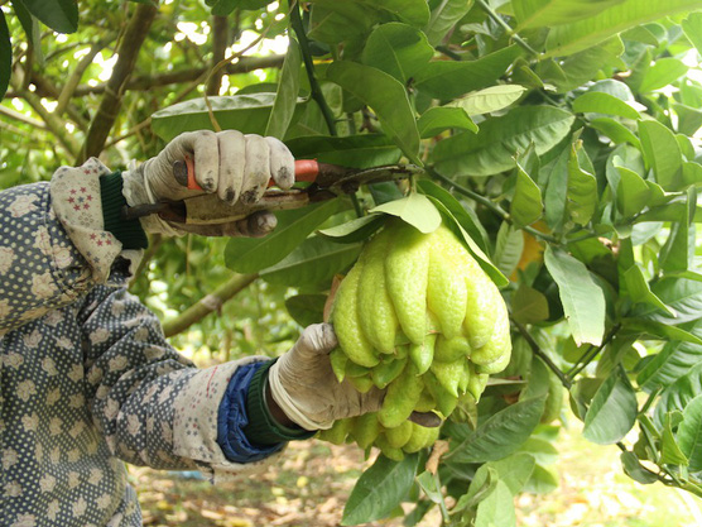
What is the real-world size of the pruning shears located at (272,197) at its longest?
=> 21.6 cm
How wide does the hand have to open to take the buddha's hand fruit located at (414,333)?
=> 11.4 cm
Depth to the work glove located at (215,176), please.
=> 70.7 cm
